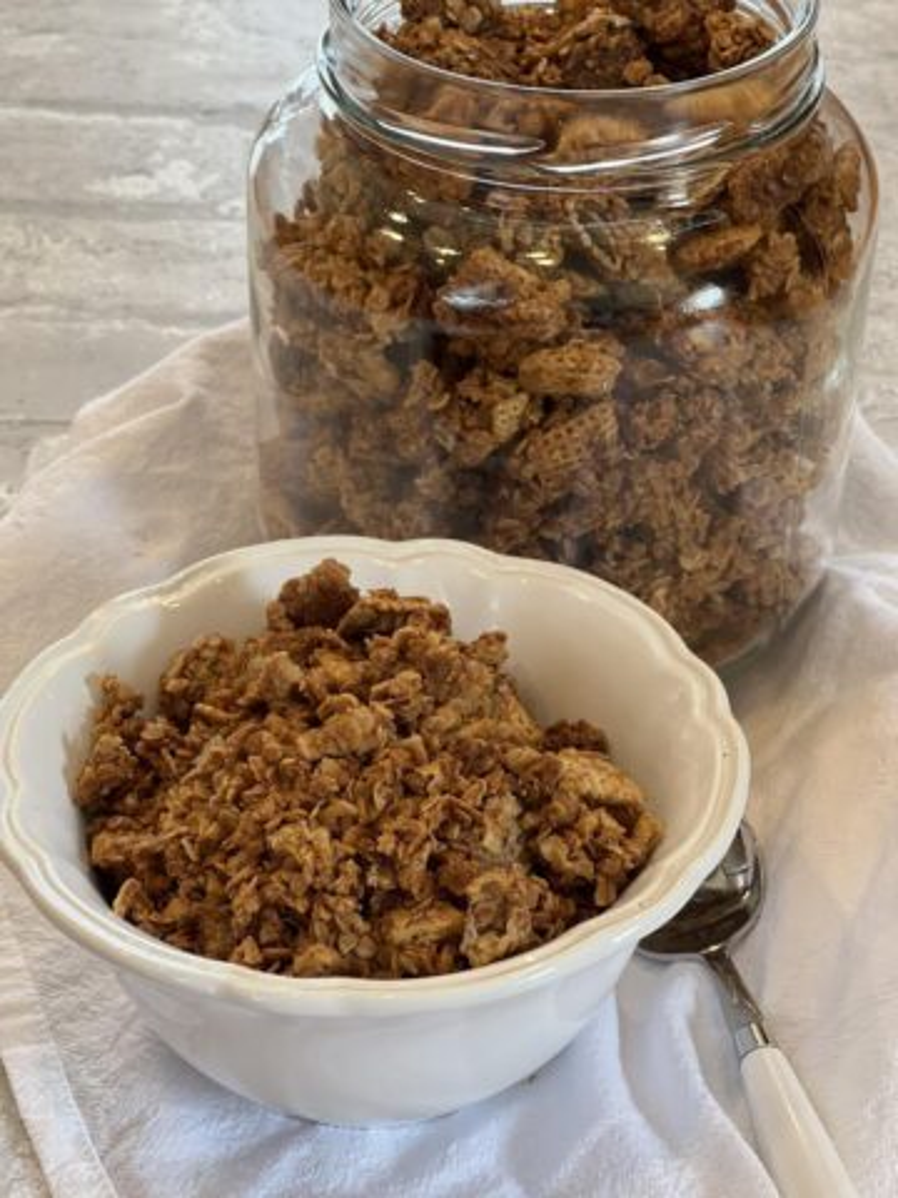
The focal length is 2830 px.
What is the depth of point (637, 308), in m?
0.638
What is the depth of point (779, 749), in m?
0.685
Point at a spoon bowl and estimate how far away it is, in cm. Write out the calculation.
Location: (717, 907)
Opposite edges: (664, 959), (759, 854)
Apparent size = sqrt((759 - 664)^2 + (959 - 854)^2) = 142 px
Actual size: about 3.2 cm
Distance from the camera = focal length * actual size / apparent size = 2830 * 3.2 / 142 = 63.8 cm
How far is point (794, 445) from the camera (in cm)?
66.9
